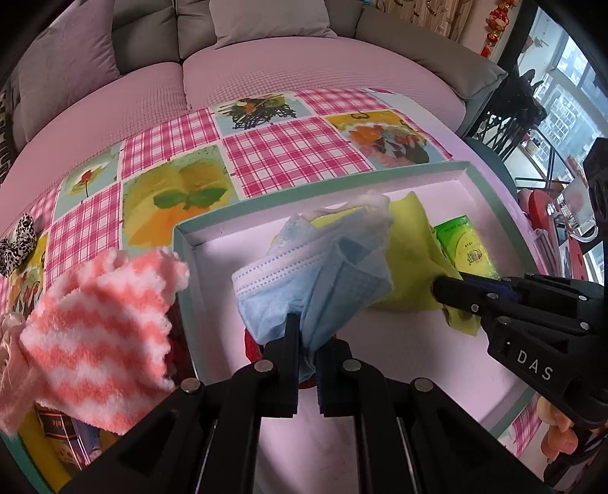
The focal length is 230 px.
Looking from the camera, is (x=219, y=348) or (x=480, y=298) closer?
(x=480, y=298)

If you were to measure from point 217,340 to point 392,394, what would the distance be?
0.111 meters

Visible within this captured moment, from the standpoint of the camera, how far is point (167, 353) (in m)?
0.093

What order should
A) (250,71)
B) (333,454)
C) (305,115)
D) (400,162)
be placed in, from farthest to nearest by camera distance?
(250,71) > (305,115) > (400,162) > (333,454)

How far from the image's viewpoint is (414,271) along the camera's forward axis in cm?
14.7

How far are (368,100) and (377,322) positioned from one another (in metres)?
0.326

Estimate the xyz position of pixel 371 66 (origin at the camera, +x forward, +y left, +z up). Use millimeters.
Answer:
(412, -172, 488)

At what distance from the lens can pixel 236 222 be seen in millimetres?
161

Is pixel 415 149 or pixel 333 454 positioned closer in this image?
pixel 333 454

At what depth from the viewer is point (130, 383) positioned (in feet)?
0.243

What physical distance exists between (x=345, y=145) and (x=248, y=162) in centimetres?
10.6

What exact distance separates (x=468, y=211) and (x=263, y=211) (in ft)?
0.686

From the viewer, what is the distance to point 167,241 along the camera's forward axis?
0.168 metres

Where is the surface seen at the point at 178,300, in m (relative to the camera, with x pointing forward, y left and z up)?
(0.119, 0.071, -0.022)

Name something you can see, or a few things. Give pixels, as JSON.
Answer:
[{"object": "blue face mask", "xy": [323, 274]}, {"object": "pink-and-white zigzag cloth", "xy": [95, 327]}]

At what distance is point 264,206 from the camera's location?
159 mm

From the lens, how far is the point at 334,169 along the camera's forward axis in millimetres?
210

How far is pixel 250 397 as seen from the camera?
6.3cm
